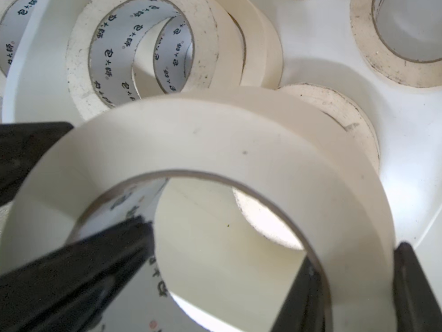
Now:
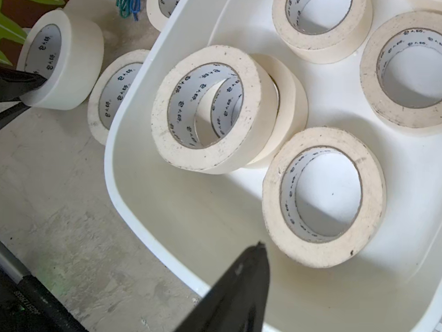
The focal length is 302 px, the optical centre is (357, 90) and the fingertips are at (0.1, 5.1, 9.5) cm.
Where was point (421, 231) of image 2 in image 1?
[421, 202]
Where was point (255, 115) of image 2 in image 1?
[212, 72]
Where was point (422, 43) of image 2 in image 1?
out of view
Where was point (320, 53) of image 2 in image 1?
out of view
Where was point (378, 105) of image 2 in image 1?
[374, 58]
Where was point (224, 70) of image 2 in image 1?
[164, 6]
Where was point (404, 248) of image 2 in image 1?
[400, 221]
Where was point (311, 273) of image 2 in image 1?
[291, 254]
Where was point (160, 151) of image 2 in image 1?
[85, 119]
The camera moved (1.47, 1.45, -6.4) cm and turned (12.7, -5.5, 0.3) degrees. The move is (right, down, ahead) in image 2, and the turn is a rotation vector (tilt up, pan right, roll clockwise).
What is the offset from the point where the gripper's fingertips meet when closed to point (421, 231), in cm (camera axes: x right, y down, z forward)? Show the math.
Same point in image 1: (421, 202)
Lens distortion: small
With the camera's turn undone = (421, 202) rotated by (-12.7, 5.5, -0.3) degrees = (463, 291)
Shift in y = 291 - 231 = 60 px
Pixels from centre = 291 - 90 = 201 px
Depth = (focal length × move down - pixels from centre × move ahead) / shift = (302 × 1.45 - 201 × (-6.4)) / 60 = (437.9 - (-1286.4)) / 60 = 1724.3 / 60 = 28.7 cm
Right of the camera ≈ 6.2 cm
Down from the camera ≈ 12.6 cm
From the fingertips = (right, down, depth) - fingertips = (6.2, 12.6, 28.7) - (0.1, 5.1, 9.5) = (6.1, 7.5, 19.2) cm
Between the fingers? no
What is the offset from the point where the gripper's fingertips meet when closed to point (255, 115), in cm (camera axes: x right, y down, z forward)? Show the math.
Same point in image 1: (212, 72)
Lens distortion: small, but non-square pixels can throw off triangulation
Depth ≈ 27.5 cm
Right of the camera ≈ -9.3 cm
Down from the camera ≈ 2.1 cm
From the fingertips = (right, down, depth) - fingertips = (-9.3, 2.1, 27.5) - (0.1, 5.1, 9.5) = (-9.4, -3.0, 18.0) cm
Between the fingers? no
